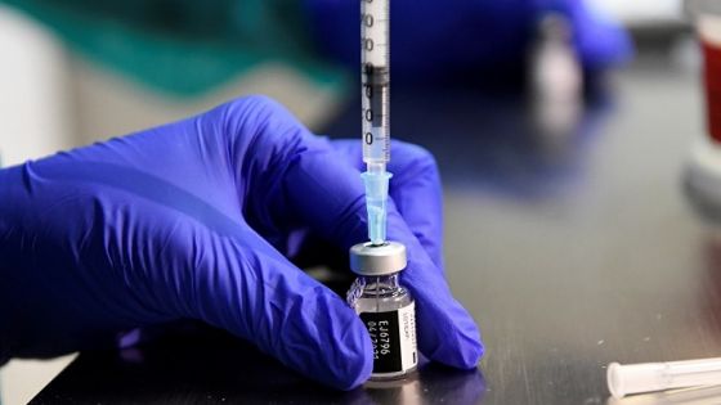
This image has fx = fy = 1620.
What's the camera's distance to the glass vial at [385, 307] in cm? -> 40.7 cm.
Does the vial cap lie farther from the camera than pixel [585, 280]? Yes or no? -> No.
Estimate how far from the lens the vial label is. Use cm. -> 40.7 cm.
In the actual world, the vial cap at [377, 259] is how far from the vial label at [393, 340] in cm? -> 2.1 cm.
